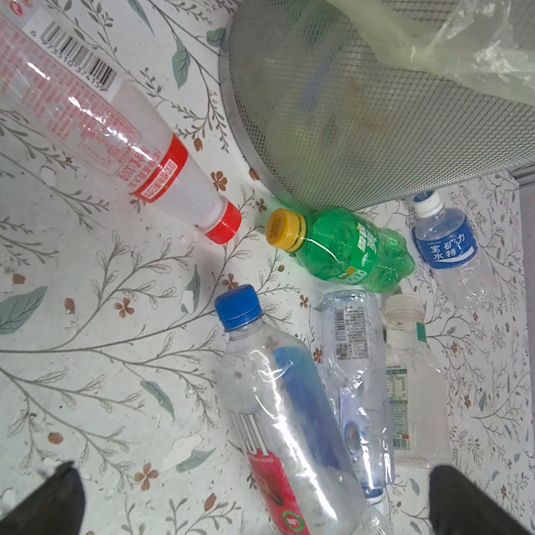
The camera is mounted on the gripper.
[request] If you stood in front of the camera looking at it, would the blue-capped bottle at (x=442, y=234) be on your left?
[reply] Yes
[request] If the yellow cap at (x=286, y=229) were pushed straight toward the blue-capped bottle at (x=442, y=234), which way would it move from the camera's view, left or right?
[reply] Right
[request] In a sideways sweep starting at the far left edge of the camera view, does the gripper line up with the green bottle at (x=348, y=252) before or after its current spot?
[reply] After
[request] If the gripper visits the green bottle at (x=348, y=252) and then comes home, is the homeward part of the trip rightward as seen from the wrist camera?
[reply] No
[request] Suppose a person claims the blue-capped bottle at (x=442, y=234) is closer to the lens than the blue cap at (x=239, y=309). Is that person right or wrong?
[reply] Wrong
